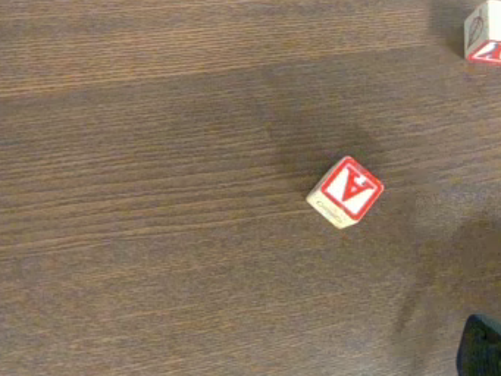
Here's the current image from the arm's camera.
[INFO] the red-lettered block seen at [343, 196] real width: 3.2 cm
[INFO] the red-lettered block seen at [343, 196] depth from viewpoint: 27.9 cm
